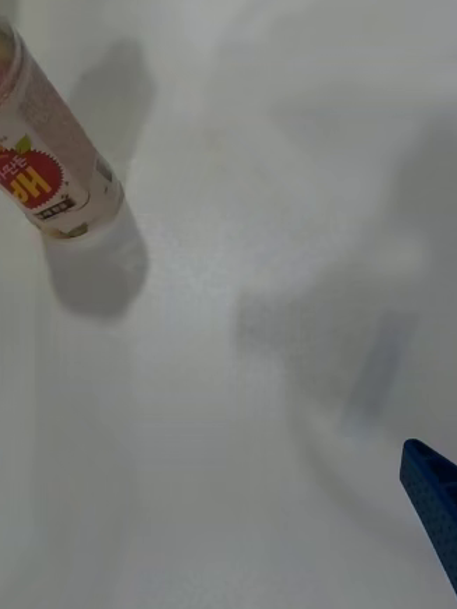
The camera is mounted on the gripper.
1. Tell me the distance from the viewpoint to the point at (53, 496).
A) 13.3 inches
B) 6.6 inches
A
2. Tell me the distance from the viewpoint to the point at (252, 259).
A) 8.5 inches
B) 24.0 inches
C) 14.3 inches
C
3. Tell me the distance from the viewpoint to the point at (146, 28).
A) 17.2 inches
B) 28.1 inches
A
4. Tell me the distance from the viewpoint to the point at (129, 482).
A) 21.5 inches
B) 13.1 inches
B
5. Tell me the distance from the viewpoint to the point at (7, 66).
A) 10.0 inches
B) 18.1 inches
A
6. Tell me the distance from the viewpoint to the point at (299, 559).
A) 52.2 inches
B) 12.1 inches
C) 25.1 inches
B
